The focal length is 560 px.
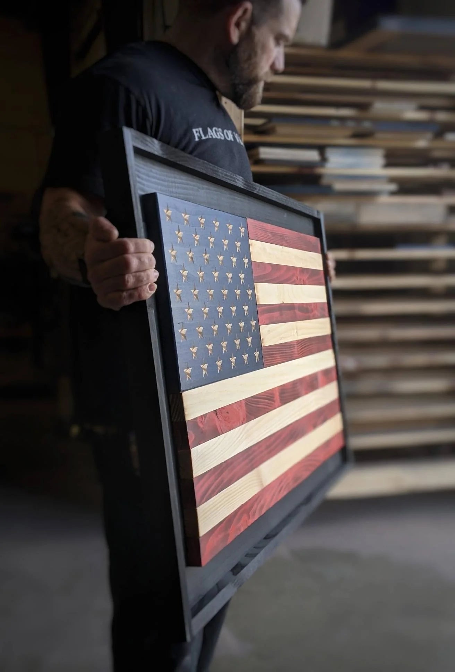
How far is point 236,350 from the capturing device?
3.11ft

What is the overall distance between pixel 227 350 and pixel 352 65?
5.41 ft

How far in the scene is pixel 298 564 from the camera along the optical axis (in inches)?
81.9

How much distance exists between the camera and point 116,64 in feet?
3.60

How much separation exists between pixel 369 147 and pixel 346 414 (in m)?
1.04

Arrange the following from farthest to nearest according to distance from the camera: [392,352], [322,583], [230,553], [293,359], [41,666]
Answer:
[392,352] → [322,583] → [41,666] → [293,359] → [230,553]

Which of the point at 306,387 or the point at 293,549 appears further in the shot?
the point at 293,549

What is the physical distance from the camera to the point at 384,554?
2131 mm

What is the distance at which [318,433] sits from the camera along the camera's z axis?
1294 millimetres

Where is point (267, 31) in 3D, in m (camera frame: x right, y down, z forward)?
(0.10, -0.73, 1.34)

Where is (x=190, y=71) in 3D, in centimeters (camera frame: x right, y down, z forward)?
(-8, -59, 125)

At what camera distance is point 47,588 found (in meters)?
1.91

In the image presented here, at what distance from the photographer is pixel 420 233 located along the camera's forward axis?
2.42 meters

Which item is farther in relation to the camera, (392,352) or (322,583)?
(392,352)

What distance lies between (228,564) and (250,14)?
1192 millimetres

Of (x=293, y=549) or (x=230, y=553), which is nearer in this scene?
(x=230, y=553)

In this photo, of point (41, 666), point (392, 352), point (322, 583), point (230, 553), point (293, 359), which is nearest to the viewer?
point (230, 553)

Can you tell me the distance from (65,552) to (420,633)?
51.0 inches

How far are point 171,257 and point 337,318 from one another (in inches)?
63.3

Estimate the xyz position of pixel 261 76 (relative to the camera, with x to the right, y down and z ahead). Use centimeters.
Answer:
(8, -64, 138)

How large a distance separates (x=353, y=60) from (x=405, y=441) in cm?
149

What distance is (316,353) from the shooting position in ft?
4.31

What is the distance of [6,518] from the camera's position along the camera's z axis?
7.98 ft
